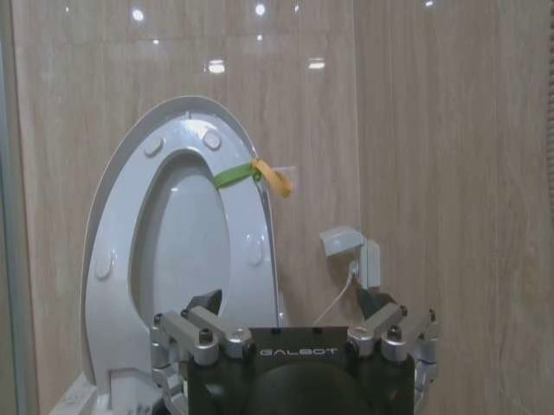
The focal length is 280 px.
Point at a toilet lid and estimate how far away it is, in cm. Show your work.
Position in the image: (170, 239)
Endpoints: (85, 248), (271, 231)
Size in pixels = sqrt((271 - 85)^2 + (248 - 231)^2) = 187 px
Actual size: about 37.8 cm
Distance = focal length * actual size / size in pixels = 280 * 37.8 / 187 = 56.6 cm
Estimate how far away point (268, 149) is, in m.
0.918
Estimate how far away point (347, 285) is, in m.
0.845
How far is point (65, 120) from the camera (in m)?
0.870
